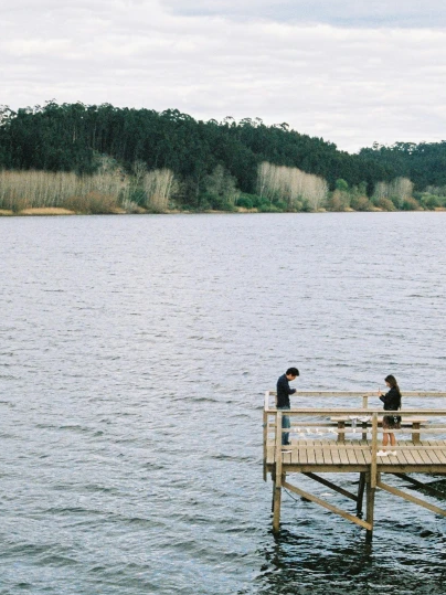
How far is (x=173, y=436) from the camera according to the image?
3043 centimetres

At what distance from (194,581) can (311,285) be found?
5884 centimetres

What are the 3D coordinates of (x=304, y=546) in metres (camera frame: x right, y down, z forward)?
(1.76, 5.41, 21.15)

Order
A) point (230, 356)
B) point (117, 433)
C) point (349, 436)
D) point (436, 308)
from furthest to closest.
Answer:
point (436, 308)
point (230, 356)
point (117, 433)
point (349, 436)

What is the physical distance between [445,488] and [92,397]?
48.9ft

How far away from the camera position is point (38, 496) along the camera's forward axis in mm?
24458

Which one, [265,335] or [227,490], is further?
[265,335]

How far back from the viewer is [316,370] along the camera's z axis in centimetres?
4030

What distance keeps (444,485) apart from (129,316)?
3591cm

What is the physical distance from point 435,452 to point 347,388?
15163mm

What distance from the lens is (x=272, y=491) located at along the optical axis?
25.1m

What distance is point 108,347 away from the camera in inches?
1859

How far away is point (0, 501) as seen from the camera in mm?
24003

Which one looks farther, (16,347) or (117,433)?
(16,347)

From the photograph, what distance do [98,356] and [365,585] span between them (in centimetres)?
2734

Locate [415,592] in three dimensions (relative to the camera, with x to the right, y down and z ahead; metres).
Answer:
(3.72, 5.69, 18.78)

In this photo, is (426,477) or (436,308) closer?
(426,477)

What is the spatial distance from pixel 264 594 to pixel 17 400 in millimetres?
18466

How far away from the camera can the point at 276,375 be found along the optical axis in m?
39.8

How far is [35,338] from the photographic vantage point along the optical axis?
49.2 metres

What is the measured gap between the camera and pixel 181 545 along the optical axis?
69.6ft

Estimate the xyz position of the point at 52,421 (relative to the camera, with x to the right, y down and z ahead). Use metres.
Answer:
(-5.60, 4.06, 32.11)

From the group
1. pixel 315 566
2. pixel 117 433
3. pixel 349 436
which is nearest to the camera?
pixel 315 566
